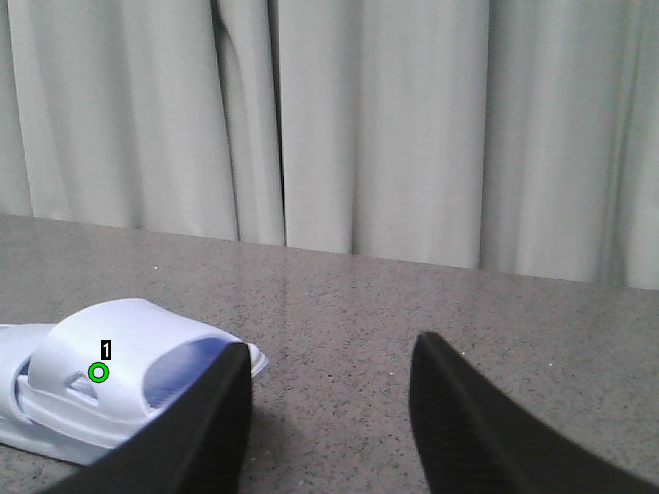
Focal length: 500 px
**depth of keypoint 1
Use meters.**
approx. 0.273 meters

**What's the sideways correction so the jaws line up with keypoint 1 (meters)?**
left by 0.125 meters

